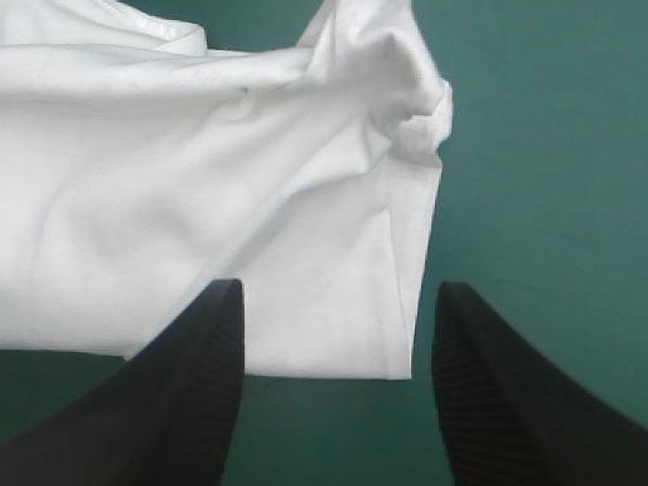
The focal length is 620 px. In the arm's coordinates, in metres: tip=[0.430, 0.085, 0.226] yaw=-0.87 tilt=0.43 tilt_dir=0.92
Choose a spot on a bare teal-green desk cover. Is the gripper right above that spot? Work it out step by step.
Bare teal-green desk cover: at (577, 10)
Going straight down, the gripper lands at: (365, 256)
Gap right in the picture ~ 0.088 m
Gap up in the picture ~ 0.105 m
Picture right, in the arm's axes = (cos(yaw), sin(yaw)) = (cos(-0.87), sin(-0.87)) = (0.645, -0.764)
Picture up, in the arm's axes = (-sin(yaw), cos(yaw)) = (0.764, 0.645)
Move = gap right * picture right + gap up * picture up = 0.088 * (0.645, -0.764) + 0.105 * (0.764, 0.645) = (0.137, 0.000) m
Goal = tip + move = (0.430, 0.085) + (0.137, 0.000) = (0.567, 0.085) m
Distance to move = sqrt(0.137**2 + 0.000**2) = 0.137 m
Lined up (within 0.02 m)? 0.137 >= 0.02, so no
